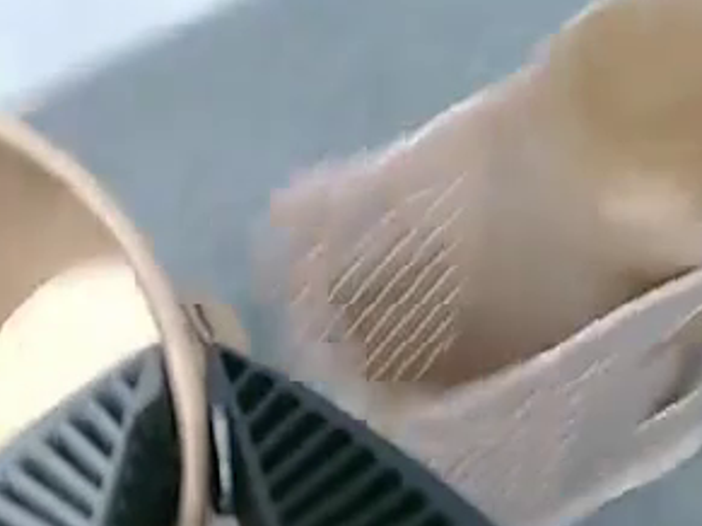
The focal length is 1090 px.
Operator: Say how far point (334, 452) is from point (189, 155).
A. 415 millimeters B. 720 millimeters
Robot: A
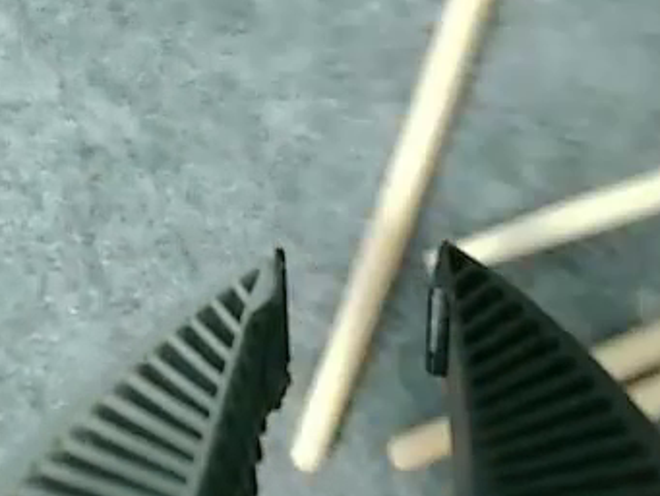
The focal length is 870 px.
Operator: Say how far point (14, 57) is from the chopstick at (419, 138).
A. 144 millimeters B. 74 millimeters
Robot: B
